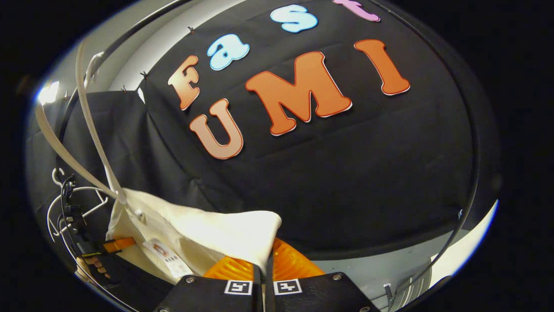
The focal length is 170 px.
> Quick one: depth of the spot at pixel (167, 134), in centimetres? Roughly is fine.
94 centimetres.
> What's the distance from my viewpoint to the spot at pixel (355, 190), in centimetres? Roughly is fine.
64 centimetres.
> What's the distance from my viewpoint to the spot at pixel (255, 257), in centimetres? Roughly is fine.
9 centimetres.
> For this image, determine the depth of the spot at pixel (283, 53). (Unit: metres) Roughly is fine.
0.57 metres.
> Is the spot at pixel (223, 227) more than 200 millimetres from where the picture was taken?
Nope.
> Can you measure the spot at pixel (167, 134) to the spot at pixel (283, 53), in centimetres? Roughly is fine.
95 centimetres.
